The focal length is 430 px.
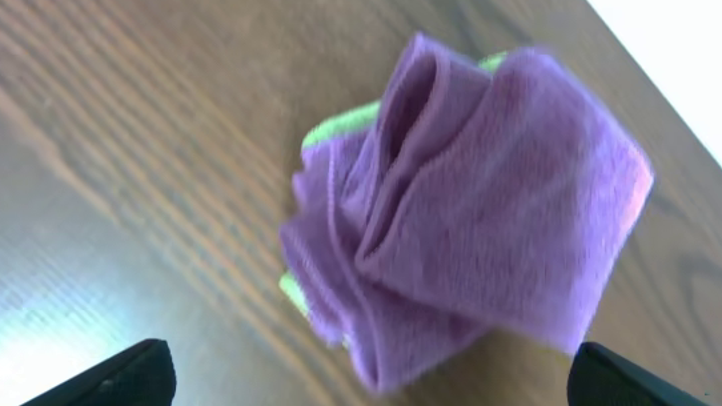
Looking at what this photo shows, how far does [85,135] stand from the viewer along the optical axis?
0.722 feet

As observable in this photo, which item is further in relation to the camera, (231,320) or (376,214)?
(231,320)

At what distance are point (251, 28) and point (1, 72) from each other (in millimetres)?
124

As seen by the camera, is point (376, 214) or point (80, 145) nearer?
point (376, 214)

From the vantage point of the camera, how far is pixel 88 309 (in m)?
0.210

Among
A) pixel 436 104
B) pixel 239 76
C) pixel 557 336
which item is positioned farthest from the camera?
pixel 239 76

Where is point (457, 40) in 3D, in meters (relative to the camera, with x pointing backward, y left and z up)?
(-0.293, -0.066, 0.110)

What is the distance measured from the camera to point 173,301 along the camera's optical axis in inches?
8.76

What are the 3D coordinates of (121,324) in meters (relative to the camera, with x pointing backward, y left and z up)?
(-0.214, 0.118, -0.060)

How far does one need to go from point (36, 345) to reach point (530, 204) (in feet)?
0.774

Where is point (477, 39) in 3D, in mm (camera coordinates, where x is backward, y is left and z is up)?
(-299, -81, 114)

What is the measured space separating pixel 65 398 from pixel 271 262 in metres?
0.173

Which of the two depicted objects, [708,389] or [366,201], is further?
[708,389]

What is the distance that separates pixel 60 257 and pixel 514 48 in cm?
30.7

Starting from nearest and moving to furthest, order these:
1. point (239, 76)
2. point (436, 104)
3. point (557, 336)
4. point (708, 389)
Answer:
point (436, 104), point (557, 336), point (239, 76), point (708, 389)

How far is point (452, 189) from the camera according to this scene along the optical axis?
6.73 inches

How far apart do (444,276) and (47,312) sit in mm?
187

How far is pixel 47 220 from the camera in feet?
0.690

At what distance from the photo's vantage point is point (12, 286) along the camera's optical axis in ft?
0.666

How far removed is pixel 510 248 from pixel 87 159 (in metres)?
0.209

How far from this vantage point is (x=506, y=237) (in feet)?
0.600

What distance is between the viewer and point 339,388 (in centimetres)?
24.2

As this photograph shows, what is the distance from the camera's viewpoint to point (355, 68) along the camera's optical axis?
26.6 cm
